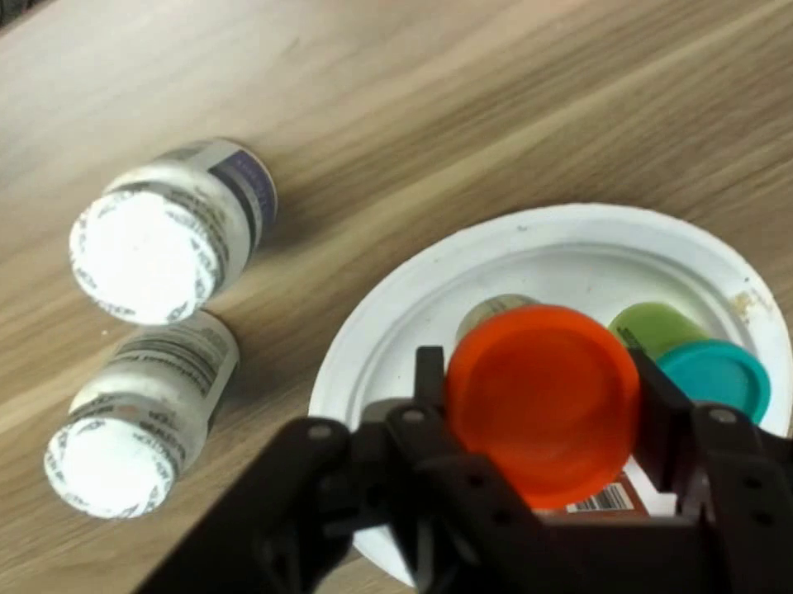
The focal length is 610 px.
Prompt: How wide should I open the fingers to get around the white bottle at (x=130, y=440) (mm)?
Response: Approximately 43 mm.

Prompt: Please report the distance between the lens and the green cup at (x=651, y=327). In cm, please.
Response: Looks like 24.8 cm.

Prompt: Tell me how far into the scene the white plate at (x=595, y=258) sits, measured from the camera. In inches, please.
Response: 9.9 in or so.

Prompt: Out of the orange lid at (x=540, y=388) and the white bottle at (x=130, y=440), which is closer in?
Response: The orange lid, it seems.

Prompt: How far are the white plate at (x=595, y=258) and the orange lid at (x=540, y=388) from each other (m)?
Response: Roughly 0.115 m.

